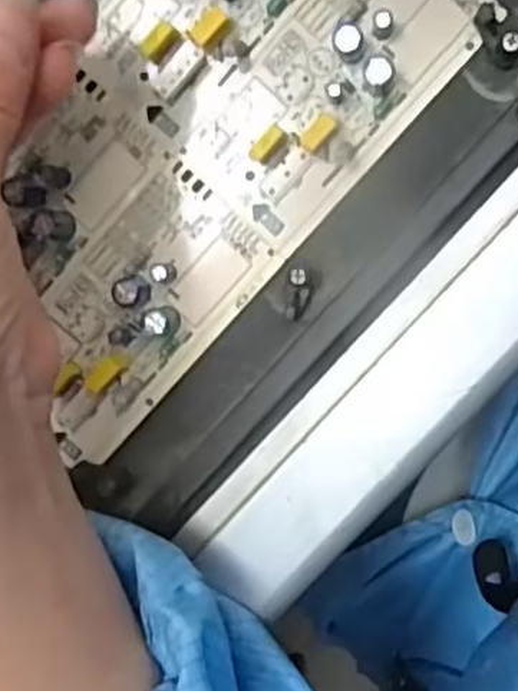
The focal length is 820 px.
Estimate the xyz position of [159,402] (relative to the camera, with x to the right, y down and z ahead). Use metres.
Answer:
(-0.034, 0.021, 0.300)

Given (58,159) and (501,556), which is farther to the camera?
(501,556)

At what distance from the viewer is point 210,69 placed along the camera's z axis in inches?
11.09

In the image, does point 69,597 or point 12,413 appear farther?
point 69,597

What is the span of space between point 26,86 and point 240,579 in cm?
17.2

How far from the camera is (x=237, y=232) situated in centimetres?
28.7

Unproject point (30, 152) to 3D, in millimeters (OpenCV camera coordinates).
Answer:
(-74, -64, 293)

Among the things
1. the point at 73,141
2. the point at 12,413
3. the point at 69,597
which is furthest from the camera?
the point at 73,141

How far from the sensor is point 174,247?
11.47 inches

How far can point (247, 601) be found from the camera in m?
0.291

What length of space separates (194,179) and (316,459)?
10.3 centimetres

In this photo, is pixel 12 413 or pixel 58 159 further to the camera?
pixel 58 159

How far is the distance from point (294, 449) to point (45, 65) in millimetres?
140

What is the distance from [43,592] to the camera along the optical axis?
229 millimetres

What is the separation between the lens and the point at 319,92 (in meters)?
0.278

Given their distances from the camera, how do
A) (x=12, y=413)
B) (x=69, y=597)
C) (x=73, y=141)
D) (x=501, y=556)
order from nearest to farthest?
(x=12, y=413), (x=69, y=597), (x=73, y=141), (x=501, y=556)

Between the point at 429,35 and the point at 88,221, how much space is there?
0.130 metres

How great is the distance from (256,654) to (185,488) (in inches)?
2.46

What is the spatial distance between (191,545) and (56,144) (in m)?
0.145

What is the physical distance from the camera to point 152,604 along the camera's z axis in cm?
25.4

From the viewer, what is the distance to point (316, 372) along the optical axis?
0.929 feet

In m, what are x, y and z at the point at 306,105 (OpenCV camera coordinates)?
(0.017, -0.079, 0.279)

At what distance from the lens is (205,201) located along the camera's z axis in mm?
288
